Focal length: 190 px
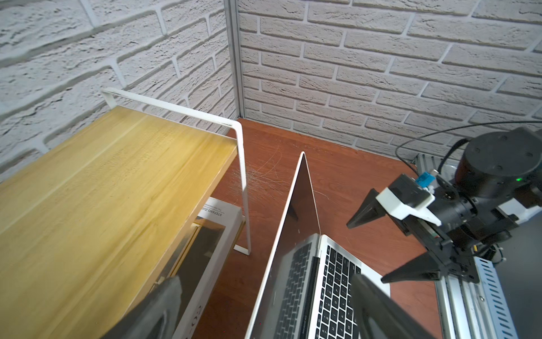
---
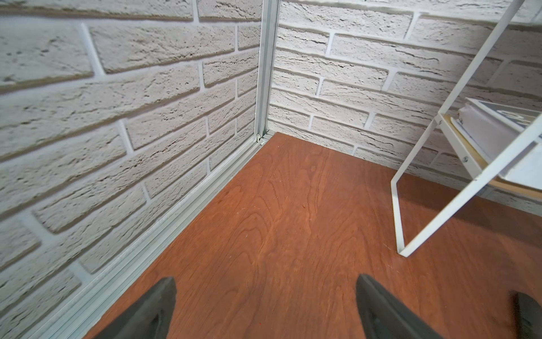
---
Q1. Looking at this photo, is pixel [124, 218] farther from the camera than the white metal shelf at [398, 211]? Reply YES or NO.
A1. NO.

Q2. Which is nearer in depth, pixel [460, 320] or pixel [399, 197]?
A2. Pixel [460, 320].

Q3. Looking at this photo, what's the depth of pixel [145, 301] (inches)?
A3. 2.8 in.

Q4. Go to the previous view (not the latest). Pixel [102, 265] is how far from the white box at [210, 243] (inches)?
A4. 6.1 in.

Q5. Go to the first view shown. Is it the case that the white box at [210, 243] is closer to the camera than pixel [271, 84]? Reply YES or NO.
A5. YES.

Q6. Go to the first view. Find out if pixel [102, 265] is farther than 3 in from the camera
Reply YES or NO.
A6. YES.

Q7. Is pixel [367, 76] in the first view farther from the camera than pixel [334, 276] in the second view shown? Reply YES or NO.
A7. YES.

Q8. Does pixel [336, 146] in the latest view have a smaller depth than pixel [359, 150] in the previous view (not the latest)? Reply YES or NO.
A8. YES.

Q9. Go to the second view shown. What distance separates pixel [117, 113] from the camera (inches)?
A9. 9.2 in.

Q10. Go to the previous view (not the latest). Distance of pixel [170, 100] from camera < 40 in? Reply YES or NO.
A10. YES.

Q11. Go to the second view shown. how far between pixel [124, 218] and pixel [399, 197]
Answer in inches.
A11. 20.7 in.

